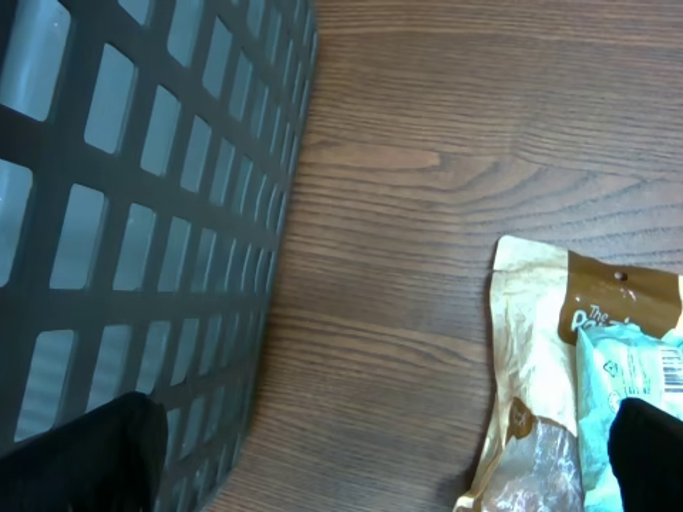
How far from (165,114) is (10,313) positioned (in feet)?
0.231

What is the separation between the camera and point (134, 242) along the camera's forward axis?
0.461 feet

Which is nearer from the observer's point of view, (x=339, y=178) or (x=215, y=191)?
(x=215, y=191)

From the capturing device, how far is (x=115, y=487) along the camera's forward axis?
0.087 metres

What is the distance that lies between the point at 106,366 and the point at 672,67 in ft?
1.165

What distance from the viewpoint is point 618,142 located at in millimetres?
287

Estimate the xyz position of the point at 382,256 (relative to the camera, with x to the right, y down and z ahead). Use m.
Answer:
(0.028, 0.001, 0.315)

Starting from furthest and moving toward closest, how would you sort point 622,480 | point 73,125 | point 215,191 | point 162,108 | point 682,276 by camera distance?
point 682,276 > point 215,191 > point 162,108 > point 73,125 > point 622,480

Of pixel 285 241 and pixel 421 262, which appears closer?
pixel 421 262

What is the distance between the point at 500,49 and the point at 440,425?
0.848 ft

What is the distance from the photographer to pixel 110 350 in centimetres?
13.8

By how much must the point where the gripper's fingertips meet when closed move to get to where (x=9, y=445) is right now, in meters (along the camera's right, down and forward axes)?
(-0.079, 0.008, 0.012)

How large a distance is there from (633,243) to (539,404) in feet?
0.403

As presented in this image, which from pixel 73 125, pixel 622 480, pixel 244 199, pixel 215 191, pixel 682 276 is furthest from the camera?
pixel 682 276

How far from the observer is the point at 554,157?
11.63 inches

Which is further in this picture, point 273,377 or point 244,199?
point 273,377

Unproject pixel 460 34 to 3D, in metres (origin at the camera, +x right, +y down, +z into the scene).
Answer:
(0.084, -0.156, 0.318)

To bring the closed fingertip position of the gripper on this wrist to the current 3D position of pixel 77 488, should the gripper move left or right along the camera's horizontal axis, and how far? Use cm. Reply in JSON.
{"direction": "left", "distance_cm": 4.9}

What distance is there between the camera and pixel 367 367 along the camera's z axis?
1.017ft

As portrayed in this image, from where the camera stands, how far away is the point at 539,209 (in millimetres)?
294

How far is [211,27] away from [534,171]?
0.727ft

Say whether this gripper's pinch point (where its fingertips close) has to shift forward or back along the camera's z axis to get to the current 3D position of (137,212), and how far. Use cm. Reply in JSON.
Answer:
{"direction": "forward", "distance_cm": 4.4}

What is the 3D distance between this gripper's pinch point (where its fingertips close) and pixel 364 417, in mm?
225

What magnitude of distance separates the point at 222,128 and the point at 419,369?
0.198 m

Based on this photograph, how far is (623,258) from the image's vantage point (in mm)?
279

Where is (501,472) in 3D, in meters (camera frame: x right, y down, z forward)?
(0.090, 0.121, 0.250)

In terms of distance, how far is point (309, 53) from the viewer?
0.286 m
